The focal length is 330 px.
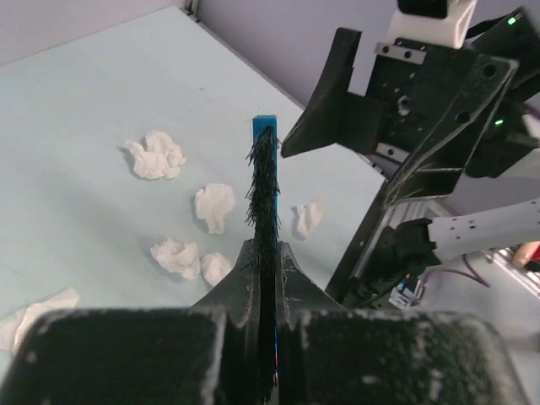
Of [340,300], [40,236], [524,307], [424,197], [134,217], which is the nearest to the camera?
[424,197]

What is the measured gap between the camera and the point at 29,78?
22.73 inches

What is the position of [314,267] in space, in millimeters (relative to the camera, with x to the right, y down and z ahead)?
(79, 118, 629)

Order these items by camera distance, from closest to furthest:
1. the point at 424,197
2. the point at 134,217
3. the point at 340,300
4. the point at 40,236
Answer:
the point at 424,197
the point at 40,236
the point at 134,217
the point at 340,300

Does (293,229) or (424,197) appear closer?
(424,197)

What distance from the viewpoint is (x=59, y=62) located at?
0.62 metres

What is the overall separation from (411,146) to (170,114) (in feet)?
1.69

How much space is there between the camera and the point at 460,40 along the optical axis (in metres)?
0.25

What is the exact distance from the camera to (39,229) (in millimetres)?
472

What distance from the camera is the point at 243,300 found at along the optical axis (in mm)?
82

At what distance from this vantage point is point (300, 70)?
85.0 centimetres

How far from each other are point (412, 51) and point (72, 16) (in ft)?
2.14

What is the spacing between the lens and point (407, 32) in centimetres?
26.7

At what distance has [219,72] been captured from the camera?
0.78 meters

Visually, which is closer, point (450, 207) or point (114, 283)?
point (114, 283)

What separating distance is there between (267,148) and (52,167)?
53.6cm

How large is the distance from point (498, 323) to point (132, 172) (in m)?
0.84

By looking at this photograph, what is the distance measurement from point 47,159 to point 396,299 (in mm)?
679

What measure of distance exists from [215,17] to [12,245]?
2.419 ft

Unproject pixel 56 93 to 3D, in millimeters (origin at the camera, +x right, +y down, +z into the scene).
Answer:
(-389, -201, 586)

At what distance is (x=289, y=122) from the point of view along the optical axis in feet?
2.59

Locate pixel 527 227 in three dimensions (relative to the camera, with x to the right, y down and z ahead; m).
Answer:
(0.371, 0.032, 0.475)

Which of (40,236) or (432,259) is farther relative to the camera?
(432,259)
